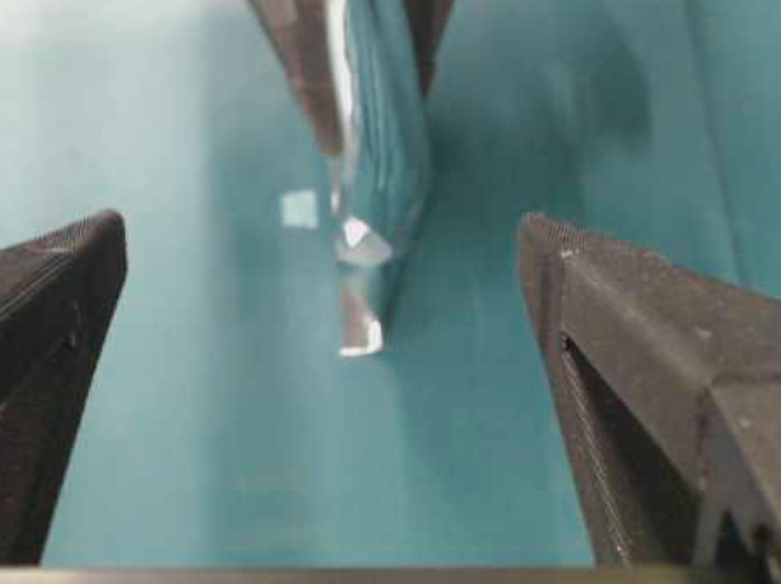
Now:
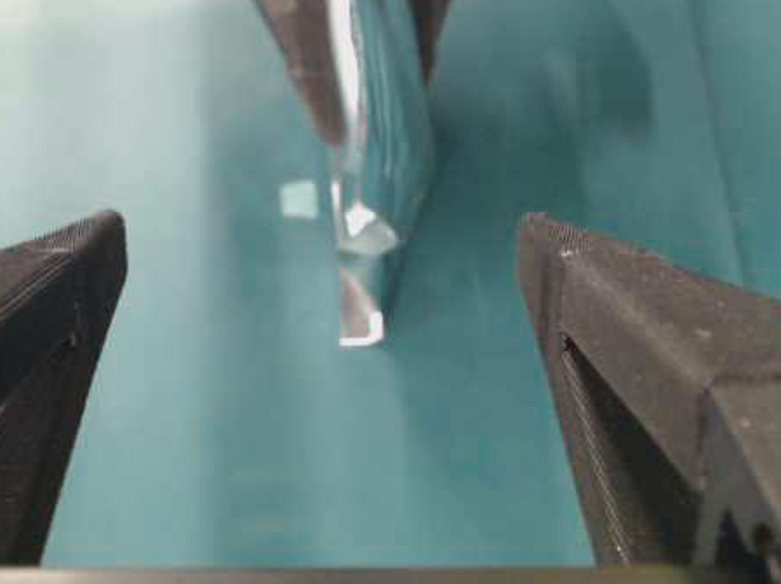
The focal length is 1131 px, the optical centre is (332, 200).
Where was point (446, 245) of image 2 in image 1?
[445, 255]
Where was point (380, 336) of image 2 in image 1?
[379, 345]
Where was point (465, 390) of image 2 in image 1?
[464, 399]
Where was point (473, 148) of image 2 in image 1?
[473, 159]
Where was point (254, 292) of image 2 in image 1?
[254, 302]
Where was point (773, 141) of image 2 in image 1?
[771, 152]
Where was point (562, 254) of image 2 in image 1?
on the gripper
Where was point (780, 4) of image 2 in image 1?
[777, 16]
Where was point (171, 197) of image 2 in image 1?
[171, 206]
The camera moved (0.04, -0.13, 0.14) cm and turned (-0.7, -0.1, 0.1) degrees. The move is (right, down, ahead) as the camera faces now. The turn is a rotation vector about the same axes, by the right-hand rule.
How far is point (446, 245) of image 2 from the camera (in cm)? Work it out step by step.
Same point in image 1: (445, 255)
Lens distortion: small
Corrected for the turn = (445, 255) rotated by (0.7, 0.1, -0.1) degrees = (447, 241)
Shift in y = 241 - 245 = -4 px, too small to triangulate
Depth by eye ~ 40.8 cm
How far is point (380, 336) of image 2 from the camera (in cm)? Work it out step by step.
Same point in image 1: (379, 345)
Lens distortion: small
Corrected for the turn = (379, 345) rotated by (0.7, 0.1, -0.1) degrees = (381, 331)
Shift in y = 331 - 336 = -5 px, too small to triangulate
Depth by eye ~ 39.0 cm
